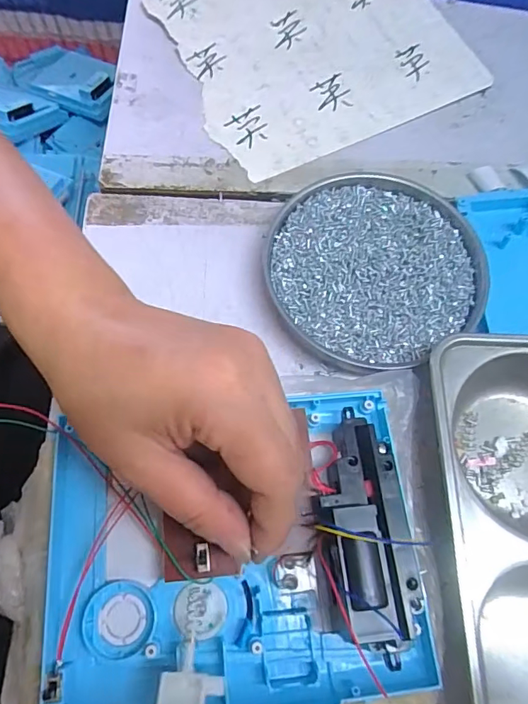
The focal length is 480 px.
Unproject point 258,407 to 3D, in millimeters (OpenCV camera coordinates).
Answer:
(-2, 20, 172)

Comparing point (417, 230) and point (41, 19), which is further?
point (41, 19)

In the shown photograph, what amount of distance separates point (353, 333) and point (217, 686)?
0.192 meters

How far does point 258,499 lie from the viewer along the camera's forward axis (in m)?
0.174

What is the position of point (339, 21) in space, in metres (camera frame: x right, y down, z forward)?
(0.062, -0.272, 0.398)

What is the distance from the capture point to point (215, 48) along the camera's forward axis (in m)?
0.389

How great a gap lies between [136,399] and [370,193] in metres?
0.234

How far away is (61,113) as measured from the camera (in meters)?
0.864

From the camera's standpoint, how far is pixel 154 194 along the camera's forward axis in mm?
340

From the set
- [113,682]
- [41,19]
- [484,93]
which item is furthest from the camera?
[41,19]

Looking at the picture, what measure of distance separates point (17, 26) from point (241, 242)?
1.114 metres

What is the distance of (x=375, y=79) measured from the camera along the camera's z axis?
377 mm

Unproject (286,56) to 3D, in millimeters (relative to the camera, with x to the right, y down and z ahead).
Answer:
(18, -236, 387)

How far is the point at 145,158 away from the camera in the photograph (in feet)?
1.142

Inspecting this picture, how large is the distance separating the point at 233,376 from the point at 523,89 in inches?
14.95

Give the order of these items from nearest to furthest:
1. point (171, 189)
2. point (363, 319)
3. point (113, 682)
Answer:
point (113, 682) → point (363, 319) → point (171, 189)

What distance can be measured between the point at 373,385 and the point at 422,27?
32.6 cm

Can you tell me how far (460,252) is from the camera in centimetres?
31.3

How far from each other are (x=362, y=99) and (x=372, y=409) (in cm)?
25.5

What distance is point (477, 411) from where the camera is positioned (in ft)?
0.933

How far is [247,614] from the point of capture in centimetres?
21.8

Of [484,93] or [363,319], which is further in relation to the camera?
[484,93]

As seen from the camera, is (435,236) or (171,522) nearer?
(171,522)
